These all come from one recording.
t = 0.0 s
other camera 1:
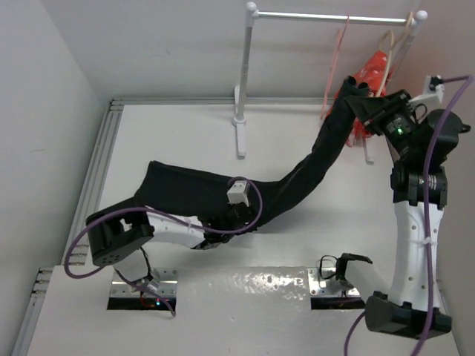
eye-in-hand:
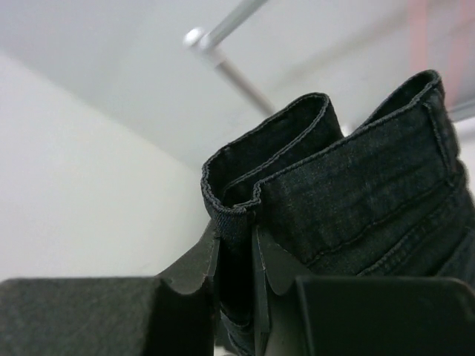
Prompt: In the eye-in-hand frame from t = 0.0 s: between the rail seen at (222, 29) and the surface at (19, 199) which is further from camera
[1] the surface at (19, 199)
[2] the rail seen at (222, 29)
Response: 1

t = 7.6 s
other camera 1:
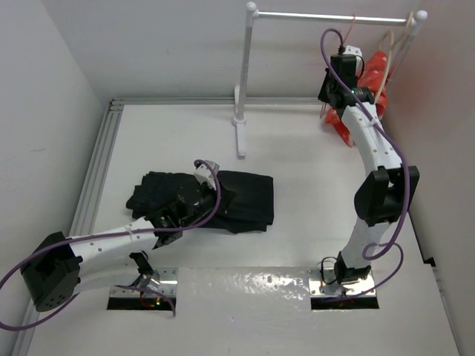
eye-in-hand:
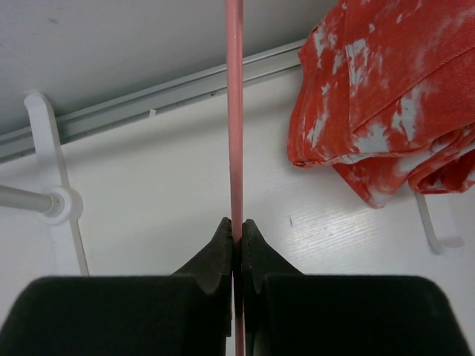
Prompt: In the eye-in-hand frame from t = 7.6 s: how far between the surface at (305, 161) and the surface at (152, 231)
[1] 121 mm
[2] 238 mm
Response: 2

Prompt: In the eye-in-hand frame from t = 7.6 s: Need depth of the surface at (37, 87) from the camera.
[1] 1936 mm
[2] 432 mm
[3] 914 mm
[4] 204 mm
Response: 2

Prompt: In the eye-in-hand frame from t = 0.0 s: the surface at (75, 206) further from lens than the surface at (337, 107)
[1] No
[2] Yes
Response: 2

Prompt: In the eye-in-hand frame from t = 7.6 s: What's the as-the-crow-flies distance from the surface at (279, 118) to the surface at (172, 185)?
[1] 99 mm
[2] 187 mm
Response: 2

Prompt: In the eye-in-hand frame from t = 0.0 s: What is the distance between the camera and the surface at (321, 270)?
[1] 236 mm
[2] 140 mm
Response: 2

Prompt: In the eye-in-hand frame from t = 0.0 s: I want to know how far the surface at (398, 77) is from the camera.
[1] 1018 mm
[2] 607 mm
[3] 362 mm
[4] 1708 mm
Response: 2

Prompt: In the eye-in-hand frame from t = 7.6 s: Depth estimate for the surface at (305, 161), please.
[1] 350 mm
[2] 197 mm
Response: 1

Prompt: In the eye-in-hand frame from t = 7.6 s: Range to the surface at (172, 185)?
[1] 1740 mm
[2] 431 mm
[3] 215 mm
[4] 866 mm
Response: 2

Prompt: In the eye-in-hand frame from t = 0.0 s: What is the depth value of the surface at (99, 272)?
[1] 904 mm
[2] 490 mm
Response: 1

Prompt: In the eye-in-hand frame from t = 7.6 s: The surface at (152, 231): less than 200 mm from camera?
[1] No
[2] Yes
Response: 1

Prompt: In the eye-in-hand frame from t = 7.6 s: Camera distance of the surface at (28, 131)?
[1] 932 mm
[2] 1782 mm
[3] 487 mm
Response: 3

